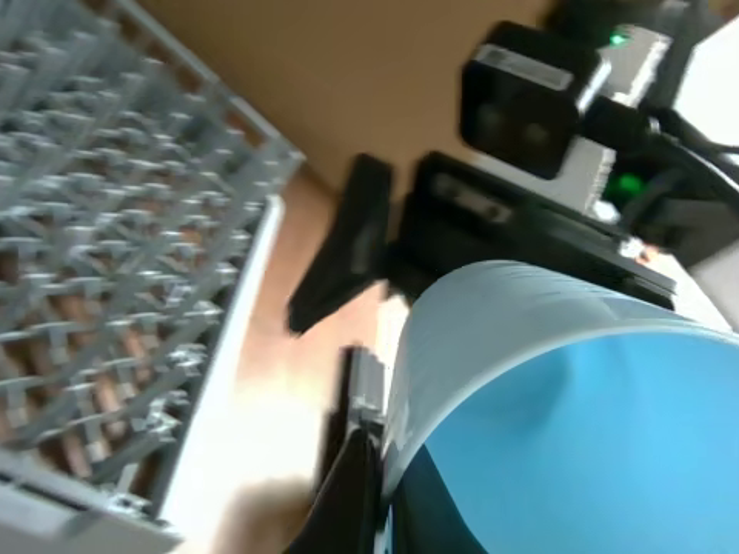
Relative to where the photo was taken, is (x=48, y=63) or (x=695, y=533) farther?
(x=48, y=63)

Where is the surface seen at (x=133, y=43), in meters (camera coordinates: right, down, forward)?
(-0.267, -0.264, 0.573)

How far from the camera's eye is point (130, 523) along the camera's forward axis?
0.861 ft

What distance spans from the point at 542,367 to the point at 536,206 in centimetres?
7.6

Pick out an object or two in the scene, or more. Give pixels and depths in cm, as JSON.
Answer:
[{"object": "rack", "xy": [66, 231], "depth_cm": 43.1}, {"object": "cup", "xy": [619, 416], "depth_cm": 13.1}]

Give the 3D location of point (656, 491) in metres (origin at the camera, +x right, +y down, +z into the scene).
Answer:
(0.071, 0.053, 0.120)

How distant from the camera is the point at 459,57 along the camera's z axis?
2.518 feet

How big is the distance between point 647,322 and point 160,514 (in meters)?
0.36

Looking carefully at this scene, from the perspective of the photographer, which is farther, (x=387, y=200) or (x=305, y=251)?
(x=305, y=251)

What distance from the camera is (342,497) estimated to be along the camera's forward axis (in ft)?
0.22

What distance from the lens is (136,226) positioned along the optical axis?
49.4 centimetres

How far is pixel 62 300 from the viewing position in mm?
405

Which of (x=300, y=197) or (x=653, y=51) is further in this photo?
(x=300, y=197)

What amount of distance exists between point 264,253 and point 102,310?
21.2 cm

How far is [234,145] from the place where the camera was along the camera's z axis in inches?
25.07

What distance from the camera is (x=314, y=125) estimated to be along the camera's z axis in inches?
33.41

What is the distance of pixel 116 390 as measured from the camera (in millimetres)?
399

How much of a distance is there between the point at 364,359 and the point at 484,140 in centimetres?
48.8
